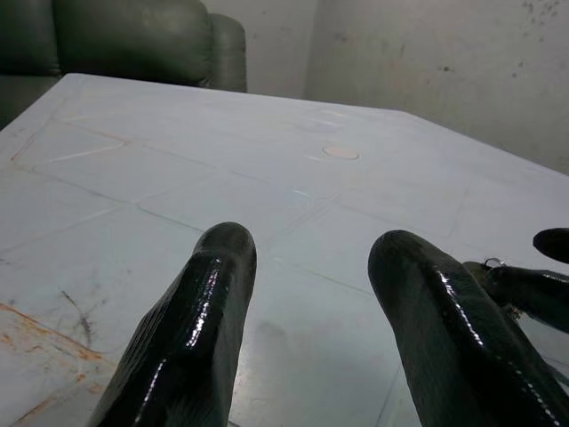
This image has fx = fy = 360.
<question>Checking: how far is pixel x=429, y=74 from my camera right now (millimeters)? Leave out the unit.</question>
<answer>973</answer>
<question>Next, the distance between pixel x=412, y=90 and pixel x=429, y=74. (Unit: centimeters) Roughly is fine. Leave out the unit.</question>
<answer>6</answer>
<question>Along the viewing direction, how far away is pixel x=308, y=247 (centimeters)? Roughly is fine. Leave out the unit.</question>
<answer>26</answer>
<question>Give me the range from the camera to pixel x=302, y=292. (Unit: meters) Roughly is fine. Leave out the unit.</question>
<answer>0.22</answer>
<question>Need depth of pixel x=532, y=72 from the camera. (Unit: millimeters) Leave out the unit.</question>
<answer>822</answer>
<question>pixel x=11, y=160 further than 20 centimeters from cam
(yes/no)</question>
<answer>yes</answer>
